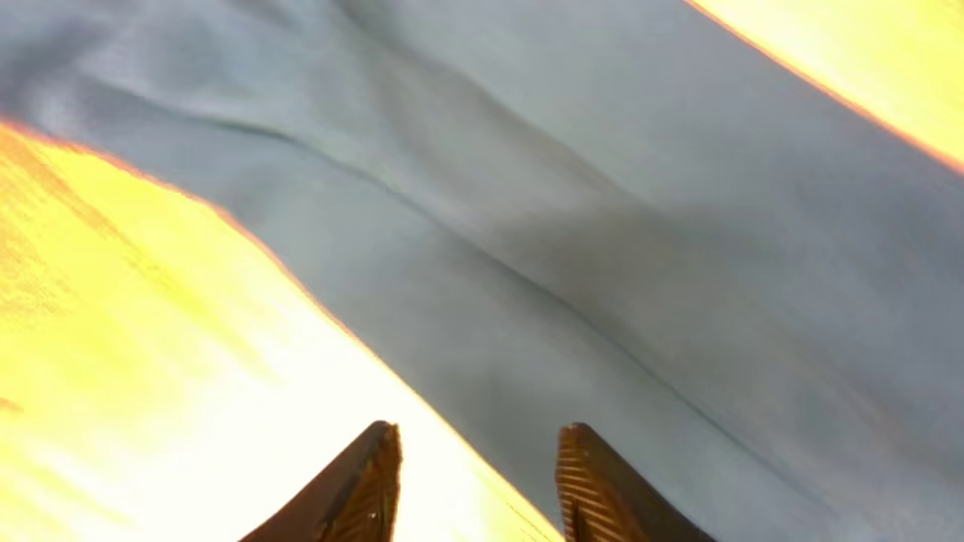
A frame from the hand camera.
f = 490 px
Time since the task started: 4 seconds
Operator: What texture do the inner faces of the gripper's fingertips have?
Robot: Ridged
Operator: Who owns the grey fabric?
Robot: Can't tell from the photo
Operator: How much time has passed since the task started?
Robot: It has been 4 seconds since the task started.
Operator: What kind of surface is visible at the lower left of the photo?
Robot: A bright, yellowish surface
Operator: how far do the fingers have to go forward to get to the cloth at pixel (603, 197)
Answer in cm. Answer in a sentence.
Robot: To be level with the cloth at pixel (603, 197), the gripper must still advance 10.6cm.
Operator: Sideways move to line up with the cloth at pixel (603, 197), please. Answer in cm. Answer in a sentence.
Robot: To line the gripper up with the cloth at pixel (603, 197), it needs to move 4.6cm right.
